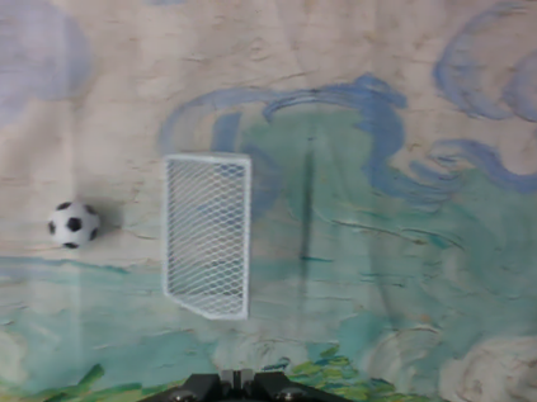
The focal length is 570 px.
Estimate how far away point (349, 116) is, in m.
0.439
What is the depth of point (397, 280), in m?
0.458
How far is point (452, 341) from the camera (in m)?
0.468
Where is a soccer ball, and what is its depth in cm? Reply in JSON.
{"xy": [75, 220], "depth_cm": 40.0}
